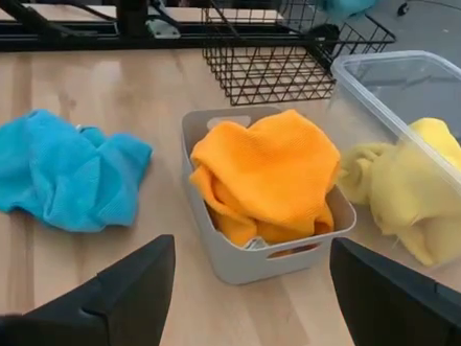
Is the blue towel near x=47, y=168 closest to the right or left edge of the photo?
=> Left
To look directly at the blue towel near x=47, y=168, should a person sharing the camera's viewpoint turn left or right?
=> Left
